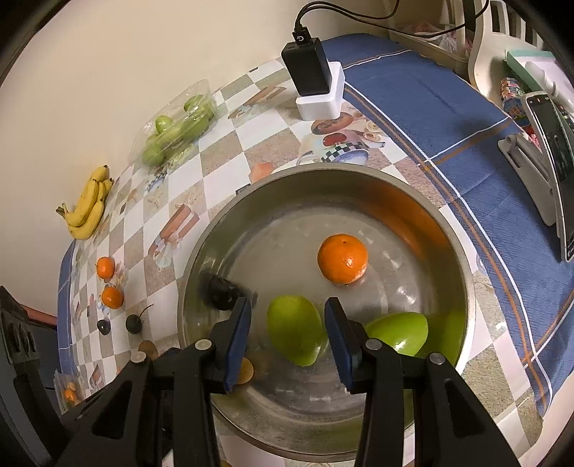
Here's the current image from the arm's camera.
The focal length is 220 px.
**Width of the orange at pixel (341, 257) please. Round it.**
0.04 metres

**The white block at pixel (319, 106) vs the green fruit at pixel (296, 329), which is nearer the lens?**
the green fruit

